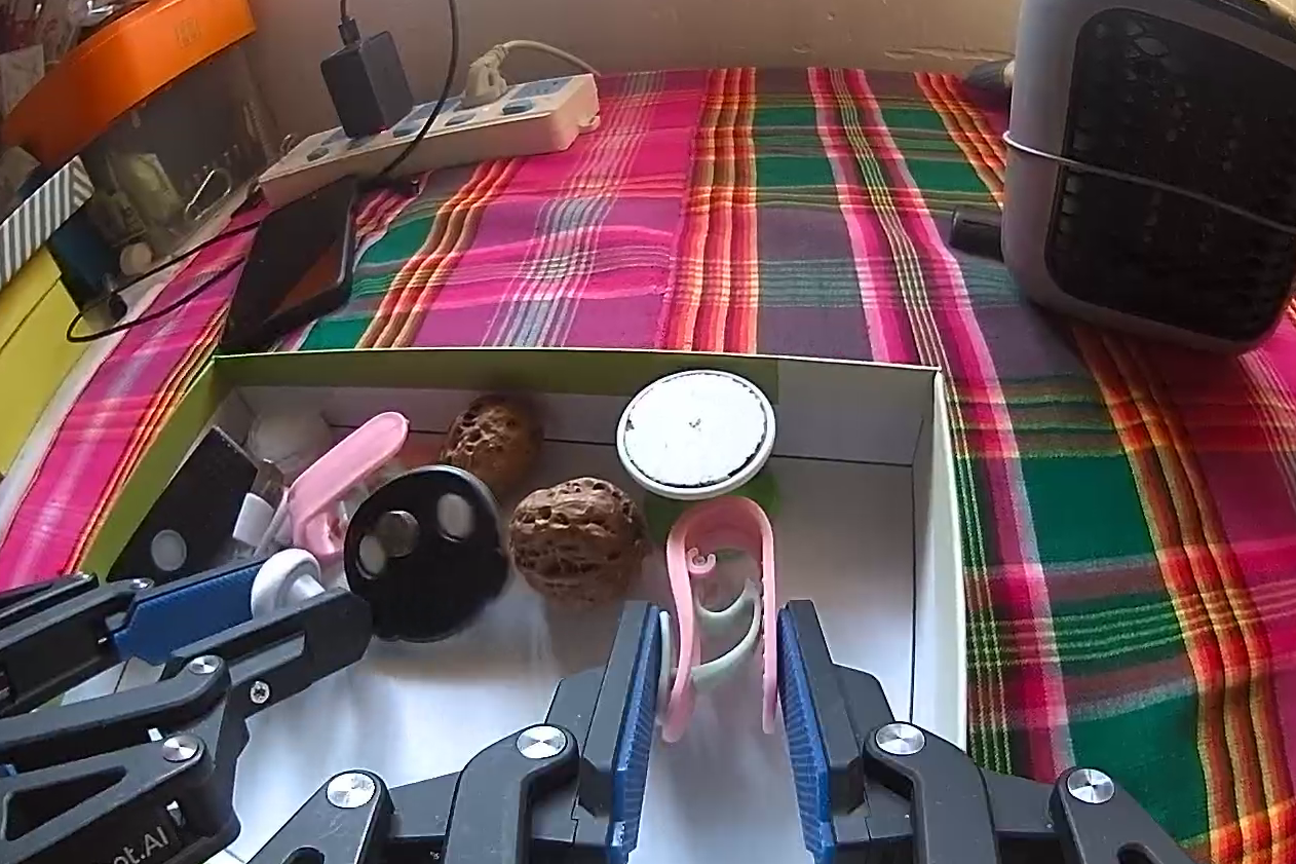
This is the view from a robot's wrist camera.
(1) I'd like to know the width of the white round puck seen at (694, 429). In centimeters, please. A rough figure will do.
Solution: The white round puck seen at (694, 429): about 3 centimeters.
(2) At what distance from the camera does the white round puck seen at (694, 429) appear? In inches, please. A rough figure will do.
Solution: 5 inches.
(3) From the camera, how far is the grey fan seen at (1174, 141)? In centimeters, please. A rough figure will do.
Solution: Close to 13 centimeters.
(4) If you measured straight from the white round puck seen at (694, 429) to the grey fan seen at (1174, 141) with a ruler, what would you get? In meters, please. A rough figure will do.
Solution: Roughly 0.16 meters.
